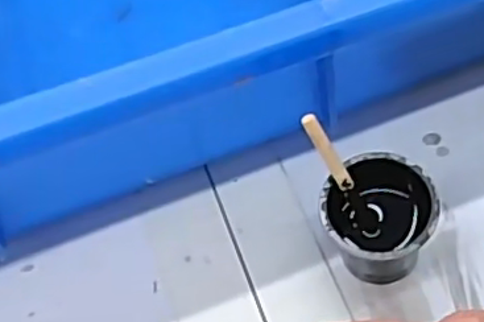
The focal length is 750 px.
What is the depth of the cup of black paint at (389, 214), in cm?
25.5
